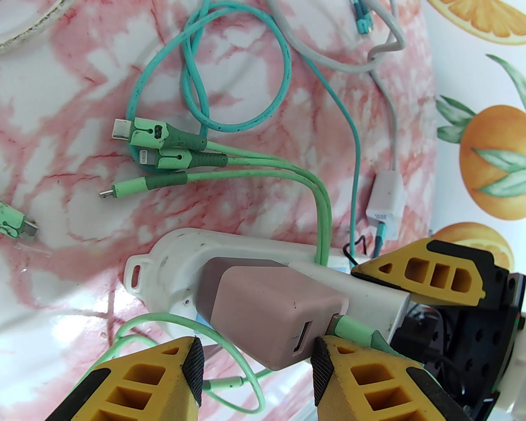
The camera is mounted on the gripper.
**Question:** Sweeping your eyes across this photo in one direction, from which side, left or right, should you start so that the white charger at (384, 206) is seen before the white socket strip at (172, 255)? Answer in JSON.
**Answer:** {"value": "right"}

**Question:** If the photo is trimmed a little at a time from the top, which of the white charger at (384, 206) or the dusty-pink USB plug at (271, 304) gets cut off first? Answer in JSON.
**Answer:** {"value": "the white charger"}

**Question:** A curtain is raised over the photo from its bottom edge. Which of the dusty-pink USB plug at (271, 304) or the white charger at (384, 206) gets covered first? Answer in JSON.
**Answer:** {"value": "the dusty-pink USB plug"}

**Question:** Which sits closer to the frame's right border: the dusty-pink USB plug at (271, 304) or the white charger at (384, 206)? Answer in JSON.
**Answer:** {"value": "the white charger"}

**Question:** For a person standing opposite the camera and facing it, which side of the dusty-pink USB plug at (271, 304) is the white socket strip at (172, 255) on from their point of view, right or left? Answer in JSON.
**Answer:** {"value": "right"}

